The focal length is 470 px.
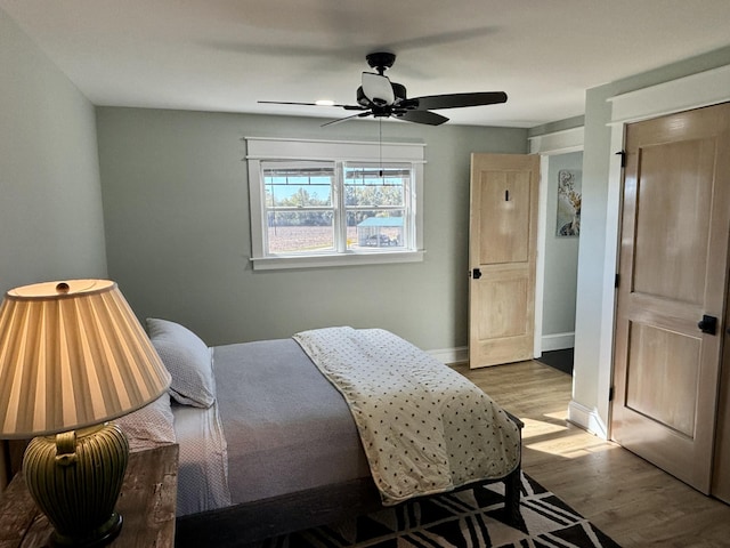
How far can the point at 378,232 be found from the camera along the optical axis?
4418 millimetres

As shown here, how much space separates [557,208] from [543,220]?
358 millimetres

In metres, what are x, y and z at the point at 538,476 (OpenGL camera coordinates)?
(1.04, -1.20, -2.77)

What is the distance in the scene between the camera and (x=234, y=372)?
8.63 ft

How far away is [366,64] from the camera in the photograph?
258cm

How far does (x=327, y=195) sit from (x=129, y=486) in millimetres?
3065

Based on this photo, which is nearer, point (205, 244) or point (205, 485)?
point (205, 485)

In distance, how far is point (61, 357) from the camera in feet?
3.53

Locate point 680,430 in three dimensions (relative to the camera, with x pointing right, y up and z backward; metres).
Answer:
(1.82, -0.90, -2.69)

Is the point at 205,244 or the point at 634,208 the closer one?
the point at 634,208

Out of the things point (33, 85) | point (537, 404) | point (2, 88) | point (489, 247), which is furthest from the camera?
point (489, 247)

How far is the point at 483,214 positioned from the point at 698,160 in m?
2.07

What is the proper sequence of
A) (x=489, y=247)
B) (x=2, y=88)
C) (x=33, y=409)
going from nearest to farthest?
(x=33, y=409), (x=2, y=88), (x=489, y=247)

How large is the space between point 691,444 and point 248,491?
95.0 inches

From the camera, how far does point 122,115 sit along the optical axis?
3.53m

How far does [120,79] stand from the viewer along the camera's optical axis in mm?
2793

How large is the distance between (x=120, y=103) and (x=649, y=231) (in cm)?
368

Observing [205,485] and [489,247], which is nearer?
[205,485]

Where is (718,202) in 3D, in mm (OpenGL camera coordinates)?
(1826, 369, -2408)

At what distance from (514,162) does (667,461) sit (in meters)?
2.80

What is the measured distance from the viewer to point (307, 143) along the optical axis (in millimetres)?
4008

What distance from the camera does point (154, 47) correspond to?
7.43 ft

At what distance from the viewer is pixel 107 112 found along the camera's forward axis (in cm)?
350
